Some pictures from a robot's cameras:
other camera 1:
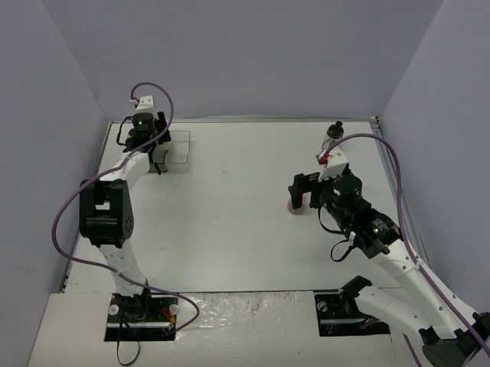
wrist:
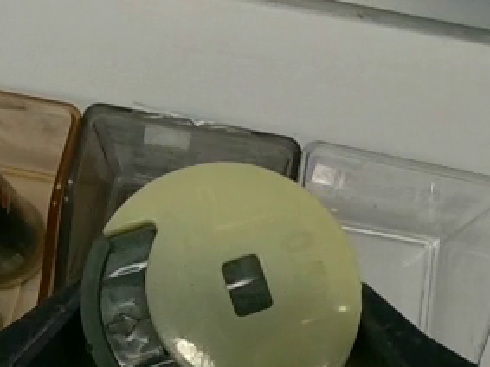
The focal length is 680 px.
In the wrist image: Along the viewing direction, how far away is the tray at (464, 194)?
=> Approximately 316 mm.
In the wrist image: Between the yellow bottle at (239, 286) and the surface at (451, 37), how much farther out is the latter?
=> Approximately 242 mm.
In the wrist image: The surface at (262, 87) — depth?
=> Approximately 330 mm.
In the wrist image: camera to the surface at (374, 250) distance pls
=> Approximately 304 mm.
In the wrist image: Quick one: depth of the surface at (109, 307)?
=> Approximately 114 mm.
